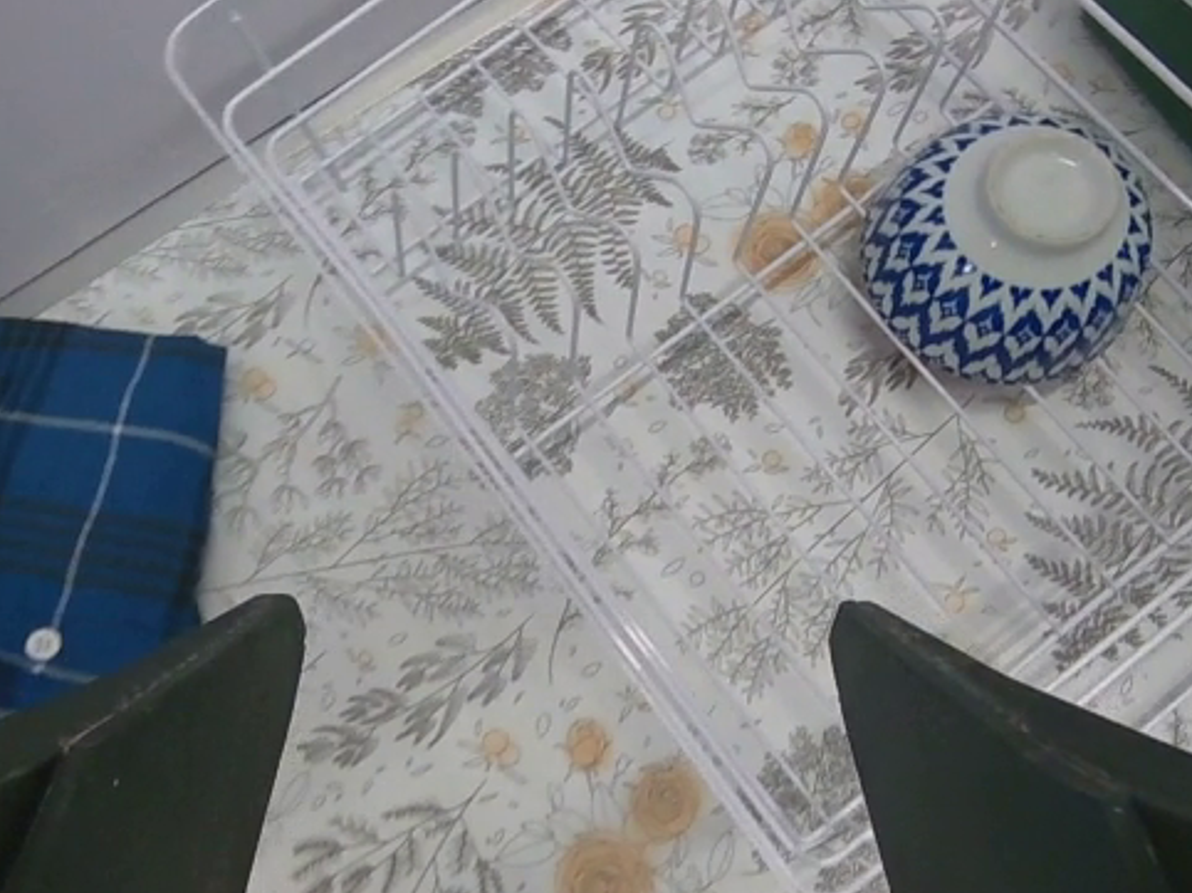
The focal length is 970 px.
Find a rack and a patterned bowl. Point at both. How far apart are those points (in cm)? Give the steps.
Rack: at (589, 228), depth ≈ 45.8 cm
Patterned bowl: at (1007, 241), depth ≈ 36.3 cm
Offset across the image ≈ 15.9 cm
Depth offset = 45.8 - 36.3 = 9.5 cm
Total distance = sqrt(offset across the image^2 + depth offset^2) = sqrt(15.9^2 + 9.5^2) = 18.5 cm
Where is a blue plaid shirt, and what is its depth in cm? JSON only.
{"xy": [8, 483], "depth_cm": 41.8}
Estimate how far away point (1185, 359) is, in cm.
40.8
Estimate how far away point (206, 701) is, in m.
0.113
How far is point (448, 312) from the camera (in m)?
0.454
